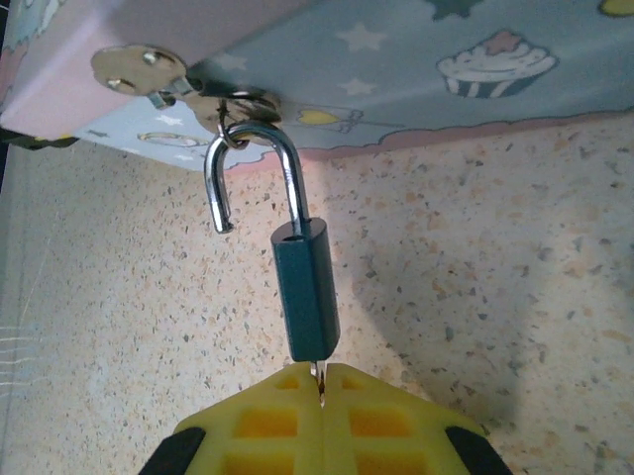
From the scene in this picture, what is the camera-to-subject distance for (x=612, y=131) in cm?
7.3

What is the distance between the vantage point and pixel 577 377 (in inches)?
2.84

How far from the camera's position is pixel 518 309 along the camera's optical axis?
80 mm

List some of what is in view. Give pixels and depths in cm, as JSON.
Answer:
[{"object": "key", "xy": [318, 376], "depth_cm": 8.4}, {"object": "Cinnamoroll tin", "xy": [446, 59], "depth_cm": 5.9}, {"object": "padlock", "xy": [305, 292], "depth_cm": 7.8}]

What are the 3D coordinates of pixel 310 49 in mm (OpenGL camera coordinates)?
(-1, 30, -60)

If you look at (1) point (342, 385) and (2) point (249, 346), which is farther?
(2) point (249, 346)

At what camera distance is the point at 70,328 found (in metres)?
0.27

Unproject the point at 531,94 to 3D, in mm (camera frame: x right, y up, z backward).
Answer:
(38, 26, -68)

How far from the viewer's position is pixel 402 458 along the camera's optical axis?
0.06 m

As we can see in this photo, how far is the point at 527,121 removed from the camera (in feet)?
0.26

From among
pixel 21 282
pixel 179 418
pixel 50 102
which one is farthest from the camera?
pixel 21 282

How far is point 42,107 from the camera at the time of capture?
0.10m

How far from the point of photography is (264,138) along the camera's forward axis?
79mm

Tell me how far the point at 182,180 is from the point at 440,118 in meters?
0.14

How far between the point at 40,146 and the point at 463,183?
208mm

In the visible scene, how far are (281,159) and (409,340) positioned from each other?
5.4 cm

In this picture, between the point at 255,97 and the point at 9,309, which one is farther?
the point at 9,309

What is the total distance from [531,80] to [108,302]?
0.24 meters
